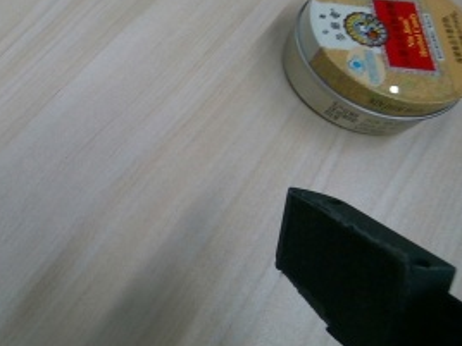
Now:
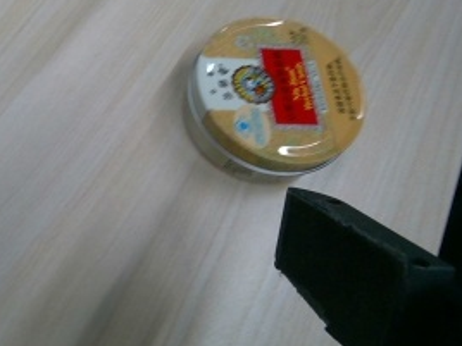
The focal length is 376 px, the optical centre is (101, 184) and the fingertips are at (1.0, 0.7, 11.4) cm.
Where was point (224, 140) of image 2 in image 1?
[335, 78]
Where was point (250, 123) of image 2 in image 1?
[364, 62]
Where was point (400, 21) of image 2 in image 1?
out of view
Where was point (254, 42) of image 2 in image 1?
out of view
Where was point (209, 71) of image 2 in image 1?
[321, 13]
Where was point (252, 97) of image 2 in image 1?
[364, 40]
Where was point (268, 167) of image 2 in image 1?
[378, 110]
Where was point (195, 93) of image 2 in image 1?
[304, 34]
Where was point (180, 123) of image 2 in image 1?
[280, 70]
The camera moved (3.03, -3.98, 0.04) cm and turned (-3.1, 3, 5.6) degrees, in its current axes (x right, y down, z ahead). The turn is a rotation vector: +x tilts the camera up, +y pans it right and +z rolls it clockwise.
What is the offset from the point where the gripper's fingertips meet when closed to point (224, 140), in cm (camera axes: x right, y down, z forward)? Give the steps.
In image 1: (335, 78)
Lens distortion: small
Without the rotation = (335, 78) rotated by (3.1, -3, -5.6) degrees = (300, 38)
Disparity in y = 38 - 140 = -102 px
Pixels from centre = 38 - 184 = -146 px
Depth = (focal length * move down - pixels from centre * move ahead) / disparity = (376 * (-3.98) - (-146) * 0.04) / (-102) = (-1496.48 - (-5.84)) / (-102) = -1490.64 / (-102) = 14.6 cm
Right of the camera = (x - centre x) * depth / focal length = (224 - 101) * 14.6 / 376 = 4.8 cm
Down from the camera = (y - centre y) * depth / focal length = (140 - 184) * 14.6 / 376 = -1.7 cm
Offset = (right, down, depth) - fingertips = (4.8, -1.7, 14.6) - (1.0, 0.7, 11.4) = (3.8, -2.4, 3.2) cm
Is that point where the fingertips would close? no
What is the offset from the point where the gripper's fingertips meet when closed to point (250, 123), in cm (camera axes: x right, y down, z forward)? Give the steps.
In image 1: (364, 62)
Lens distortion: small
Without the rotation = (364, 62) rotated by (3.1, -3, -5.6) degrees = (327, 20)
Disparity in y = 20 - 123 = -103 px
Pixels from centre = 20 - 184 = -164 px
Depth = (focal length * move down - pixels from centre * move ahead) / disparity = (376 * (-3.98) - (-164) * 0.04) / (-103) = (-1496.48 - (-6.56)) / (-103) = -1489.92 / (-103) = 14.5 cm
Right of the camera = (x - centre x) * depth / focal length = (250 - 101) * 14.5 / 376 = 5.7 cm
Down from the camera = (y - centre y) * depth / focal length = (123 - 184) * 14.5 / 376 = -2.4 cm
Offset = (right, down, depth) - fingertips = (5.7, -2.4, 14.5) - (1.0, 0.7, 11.4) = (4.7, -3.1, 3.1) cm
Is that point where the fingertips would close? no
